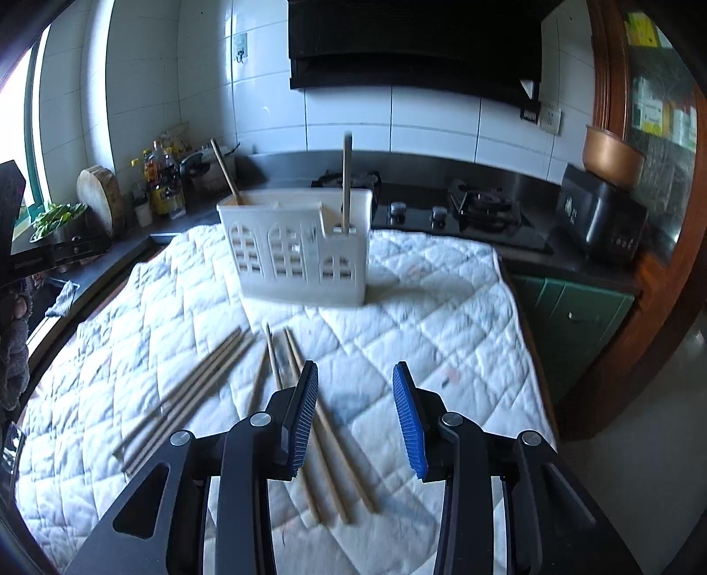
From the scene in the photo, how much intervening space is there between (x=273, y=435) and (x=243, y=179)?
122.2 cm

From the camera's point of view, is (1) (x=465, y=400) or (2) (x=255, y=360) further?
(2) (x=255, y=360)

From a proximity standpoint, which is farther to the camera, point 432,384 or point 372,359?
point 372,359

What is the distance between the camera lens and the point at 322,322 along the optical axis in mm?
350

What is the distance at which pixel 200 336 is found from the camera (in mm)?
325

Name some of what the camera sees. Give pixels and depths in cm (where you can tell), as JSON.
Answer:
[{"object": "white plastic utensil holder", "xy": [301, 257], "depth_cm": 32.7}, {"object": "gas hob", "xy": [464, 212], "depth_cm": 70.4}, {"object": "quilted cloth", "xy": [442, 310], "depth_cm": 36.6}, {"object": "chopping block", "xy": [100, 195]}, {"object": "black appliance", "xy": [601, 221]}]

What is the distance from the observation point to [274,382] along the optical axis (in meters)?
0.274

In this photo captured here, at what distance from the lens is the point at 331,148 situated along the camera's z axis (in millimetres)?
951

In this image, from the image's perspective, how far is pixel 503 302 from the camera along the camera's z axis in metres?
0.364

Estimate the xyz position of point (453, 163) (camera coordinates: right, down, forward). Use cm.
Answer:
(37.7, -51.3, 87.6)

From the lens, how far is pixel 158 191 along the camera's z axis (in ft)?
2.367

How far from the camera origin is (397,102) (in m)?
0.791

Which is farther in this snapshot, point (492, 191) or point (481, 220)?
point (492, 191)

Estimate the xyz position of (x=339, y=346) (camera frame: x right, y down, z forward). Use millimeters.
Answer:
(-15, 53, 319)

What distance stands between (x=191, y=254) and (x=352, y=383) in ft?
1.506

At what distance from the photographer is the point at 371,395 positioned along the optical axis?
26.6 cm

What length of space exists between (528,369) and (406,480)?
201 millimetres
